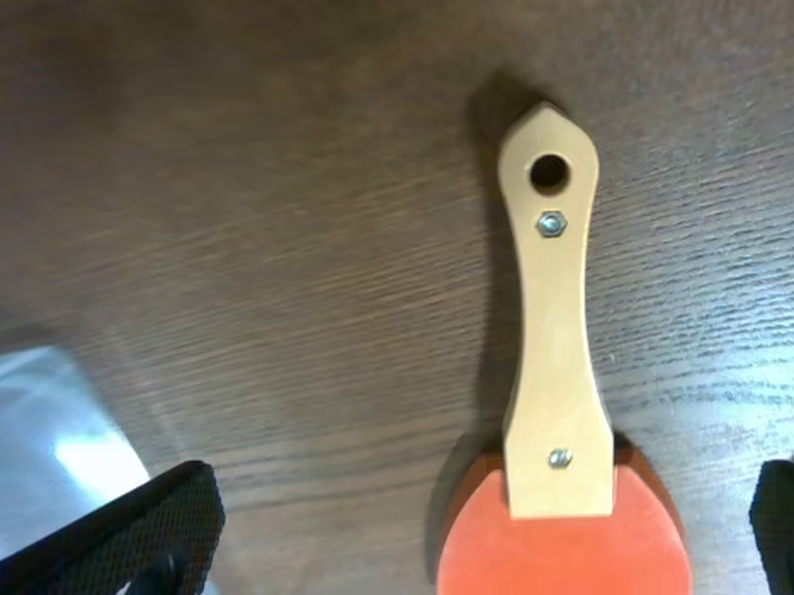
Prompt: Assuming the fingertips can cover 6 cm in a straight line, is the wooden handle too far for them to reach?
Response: Yes

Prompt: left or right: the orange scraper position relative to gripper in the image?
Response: Right

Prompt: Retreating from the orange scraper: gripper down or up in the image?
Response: Up

